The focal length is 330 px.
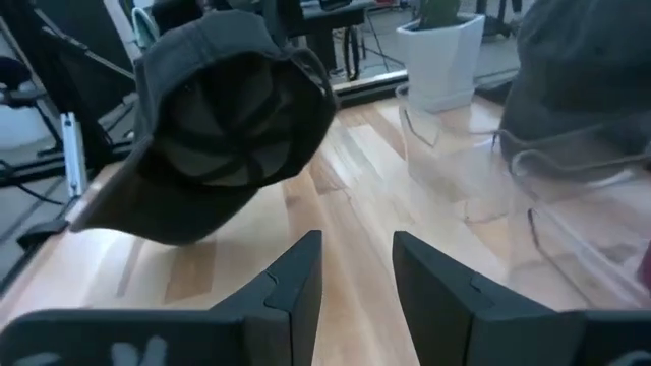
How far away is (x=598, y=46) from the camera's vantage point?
1.002 feet

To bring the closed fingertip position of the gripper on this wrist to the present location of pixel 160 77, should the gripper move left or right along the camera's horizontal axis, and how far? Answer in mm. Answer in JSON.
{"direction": "left", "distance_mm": 123}

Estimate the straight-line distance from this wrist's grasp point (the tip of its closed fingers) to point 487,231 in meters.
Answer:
0.265

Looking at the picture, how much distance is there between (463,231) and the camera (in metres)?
0.331

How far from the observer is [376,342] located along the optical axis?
0.247 metres

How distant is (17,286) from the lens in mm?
366

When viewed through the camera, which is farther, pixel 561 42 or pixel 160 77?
pixel 561 42

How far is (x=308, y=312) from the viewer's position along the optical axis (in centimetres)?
7.5

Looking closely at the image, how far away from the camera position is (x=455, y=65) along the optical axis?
0.551 metres

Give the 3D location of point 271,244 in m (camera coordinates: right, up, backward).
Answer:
(-0.061, -0.066, -0.361)

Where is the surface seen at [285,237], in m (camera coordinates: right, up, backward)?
(-0.046, -0.059, -0.367)

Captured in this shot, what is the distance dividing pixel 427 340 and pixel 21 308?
433 millimetres

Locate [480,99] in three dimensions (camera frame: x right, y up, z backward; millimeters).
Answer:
(283, 157, -604)

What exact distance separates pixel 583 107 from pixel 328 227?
298 mm

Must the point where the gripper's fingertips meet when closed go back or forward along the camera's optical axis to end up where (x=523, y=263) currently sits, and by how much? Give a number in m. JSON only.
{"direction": "forward", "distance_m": 0.177}

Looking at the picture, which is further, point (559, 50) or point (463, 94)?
point (463, 94)

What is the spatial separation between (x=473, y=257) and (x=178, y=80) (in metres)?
0.282

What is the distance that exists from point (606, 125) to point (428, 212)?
202 millimetres

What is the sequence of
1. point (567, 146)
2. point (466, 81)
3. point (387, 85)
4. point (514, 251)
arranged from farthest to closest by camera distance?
point (387, 85), point (466, 81), point (567, 146), point (514, 251)

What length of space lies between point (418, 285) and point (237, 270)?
0.931 ft

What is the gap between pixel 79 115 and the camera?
0.575 meters

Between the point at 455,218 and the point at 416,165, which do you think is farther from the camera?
the point at 416,165

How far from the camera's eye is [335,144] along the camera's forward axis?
1.801 feet

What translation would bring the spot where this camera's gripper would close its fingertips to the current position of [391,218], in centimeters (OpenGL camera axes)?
(6.1, -1.9, -25.8)

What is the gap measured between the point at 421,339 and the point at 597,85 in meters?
0.366

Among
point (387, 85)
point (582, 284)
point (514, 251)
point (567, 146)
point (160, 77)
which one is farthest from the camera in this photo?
point (387, 85)

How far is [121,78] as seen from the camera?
569 mm
